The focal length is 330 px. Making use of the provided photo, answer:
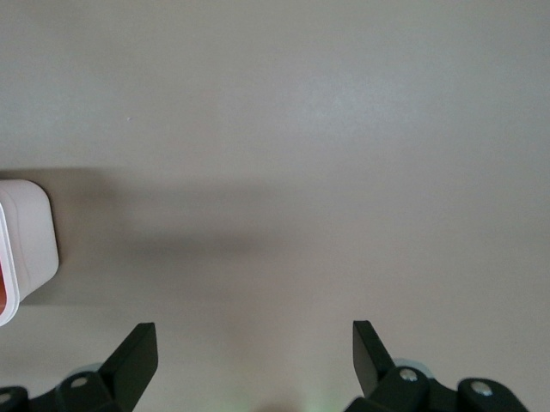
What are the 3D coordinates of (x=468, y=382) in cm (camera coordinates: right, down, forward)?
(5.9, 5.4, 10.2)

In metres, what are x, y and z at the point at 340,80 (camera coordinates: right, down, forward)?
(0.104, -0.208, 0.541)

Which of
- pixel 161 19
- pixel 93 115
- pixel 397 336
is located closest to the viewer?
pixel 161 19

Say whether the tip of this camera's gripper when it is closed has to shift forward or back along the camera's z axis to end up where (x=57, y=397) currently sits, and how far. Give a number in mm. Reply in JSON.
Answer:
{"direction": "back", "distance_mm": 59}

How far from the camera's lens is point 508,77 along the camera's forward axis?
52.7 centimetres

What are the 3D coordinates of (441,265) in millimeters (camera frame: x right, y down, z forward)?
(294, 105, 593)

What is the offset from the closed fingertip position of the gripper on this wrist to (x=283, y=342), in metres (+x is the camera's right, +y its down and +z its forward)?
(0.022, 0.202, 0.476)

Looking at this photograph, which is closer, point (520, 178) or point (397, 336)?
point (520, 178)

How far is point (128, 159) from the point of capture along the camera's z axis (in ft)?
1.92

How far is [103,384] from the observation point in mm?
111

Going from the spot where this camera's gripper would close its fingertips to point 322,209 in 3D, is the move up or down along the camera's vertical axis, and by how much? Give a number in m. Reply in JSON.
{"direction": "up", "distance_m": 0.055}

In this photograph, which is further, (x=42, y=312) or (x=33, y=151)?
(x=42, y=312)

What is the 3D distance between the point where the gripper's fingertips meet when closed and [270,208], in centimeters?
42.9

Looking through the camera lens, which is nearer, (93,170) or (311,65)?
(311,65)

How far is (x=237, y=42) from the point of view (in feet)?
1.76

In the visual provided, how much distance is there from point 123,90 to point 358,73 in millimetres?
396

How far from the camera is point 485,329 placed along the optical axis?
0.61 m

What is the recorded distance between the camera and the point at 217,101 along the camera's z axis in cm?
55.8

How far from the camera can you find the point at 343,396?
656 millimetres

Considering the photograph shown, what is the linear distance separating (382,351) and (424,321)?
0.57 m

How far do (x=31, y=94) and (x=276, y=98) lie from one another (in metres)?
0.43

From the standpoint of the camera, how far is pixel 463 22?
1.687ft

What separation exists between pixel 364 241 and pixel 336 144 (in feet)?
0.59

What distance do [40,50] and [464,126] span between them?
720 mm

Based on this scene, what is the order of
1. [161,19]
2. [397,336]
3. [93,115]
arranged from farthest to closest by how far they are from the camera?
[397,336] > [93,115] > [161,19]

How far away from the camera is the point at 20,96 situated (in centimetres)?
57.3

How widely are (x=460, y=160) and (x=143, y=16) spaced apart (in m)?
0.57
